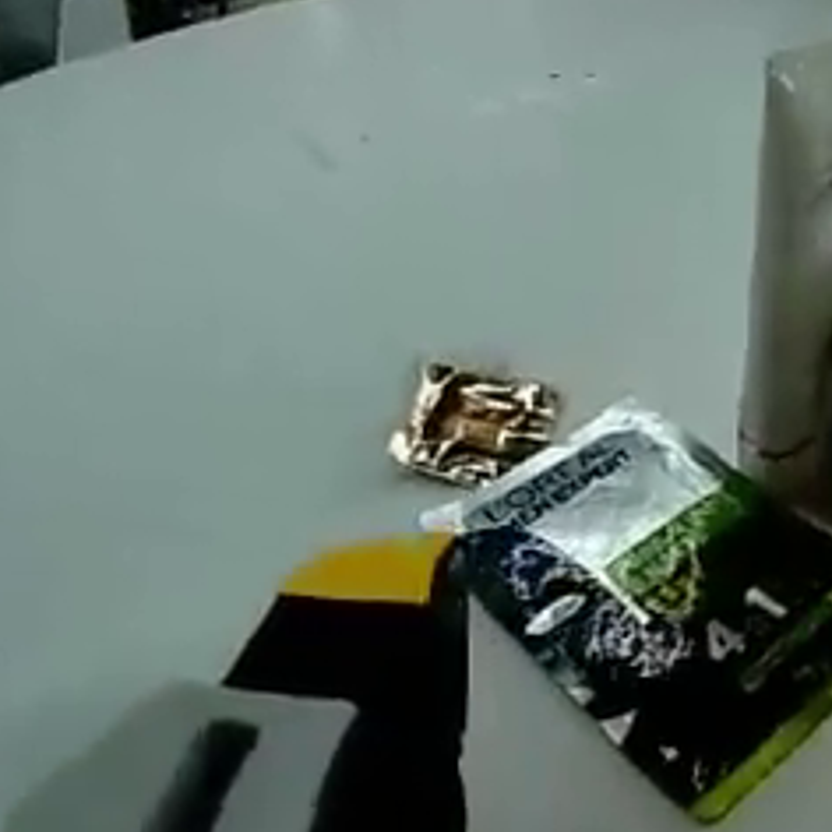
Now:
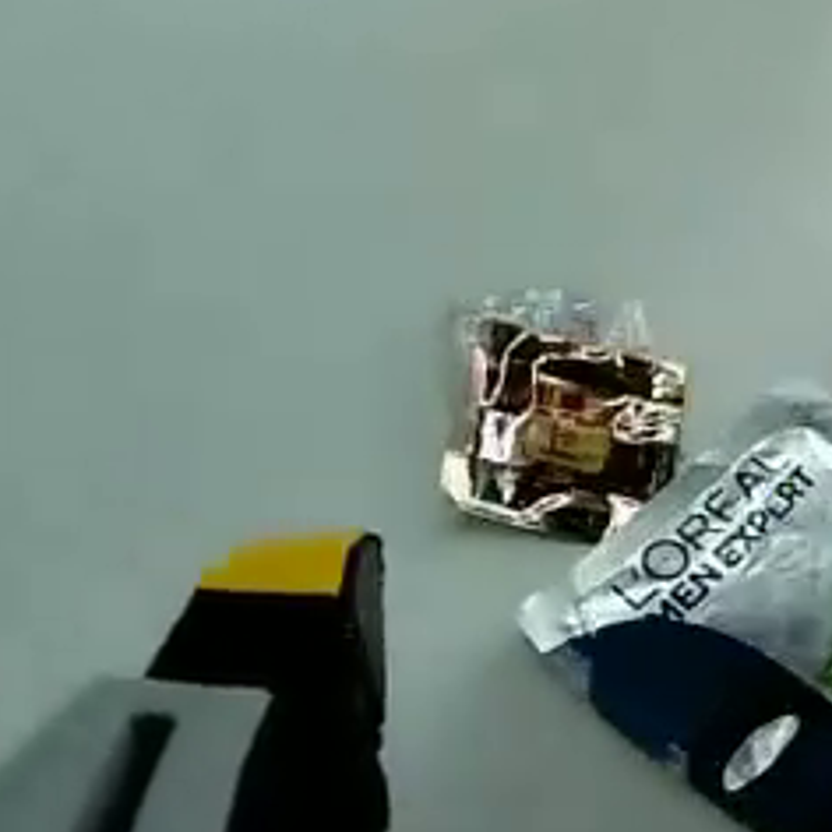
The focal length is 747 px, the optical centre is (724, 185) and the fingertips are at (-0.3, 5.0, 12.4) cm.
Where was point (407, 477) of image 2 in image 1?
[375, 451]
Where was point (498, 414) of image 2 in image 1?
[433, 416]
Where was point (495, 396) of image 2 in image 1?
[433, 406]
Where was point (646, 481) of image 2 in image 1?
[526, 456]
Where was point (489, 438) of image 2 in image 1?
[426, 429]
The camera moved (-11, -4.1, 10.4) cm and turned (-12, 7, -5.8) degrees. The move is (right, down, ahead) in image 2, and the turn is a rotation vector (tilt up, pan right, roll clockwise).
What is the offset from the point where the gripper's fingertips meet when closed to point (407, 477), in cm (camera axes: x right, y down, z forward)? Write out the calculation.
Same point in image 1: (375, 451)
Lens distortion: noticeable, but triangulation still works here
Without the rotation = (375, 451) rotated by (12, -7, 5.8) degrees = (258, 255)
Shift in y = 255 - 477 = -222 px
Pixels from centre = 255 - 185 = 70 px
Depth = (focal length · move down - pixels from centre · move ahead) / shift = (747 · (-4.1) - 70 · 10.4) / (-222) = (-3062.7 - 728) / (-222) = -3790.7 / (-222) = 17.1 cm
Right of the camera ≈ -8.3 cm
Down from the camera ≈ 7.6 cm
Offset = (right, down, depth) - fingertips = (-8.3, 7.6, 17.1) - (-0.3, 5.0, 12.4) = (-8.0, 2.6, 4.7) cm
Between the fingers? no
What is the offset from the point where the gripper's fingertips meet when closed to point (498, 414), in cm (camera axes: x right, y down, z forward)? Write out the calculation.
Same point in image 1: (433, 416)
Lens distortion: noticeable, but triangulation still works here
Without the rotation = (433, 416) rotated by (12, -7, 5.8) degrees = (321, 226)
Shift in y = 226 - 414 = -188 px
Pixels from centre = 226 - 185 = 41 px
Depth = (focal length · move down - pixels from centre · move ahead) / shift = (747 · (-4.1) - 41 · 10.4) / (-188) = (-3062.7 - 426.4) / (-188) = -3489.1 / (-188) = 18.6 cm
Right of the camera ≈ -6.0 cm
Down from the camera ≈ 6.1 cm
Offset = (right, down, depth) - fingertips = (-6.0, 6.1, 18.6) - (-0.3, 5.0, 12.4) = (-5.7, 1.1, 6.2) cm
Between the fingers? no
